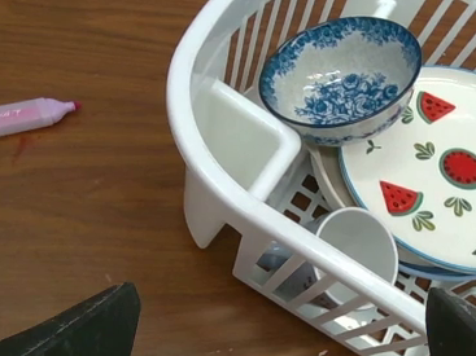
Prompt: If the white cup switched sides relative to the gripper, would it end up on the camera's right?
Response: No.

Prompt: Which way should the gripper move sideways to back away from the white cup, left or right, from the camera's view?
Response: Left.

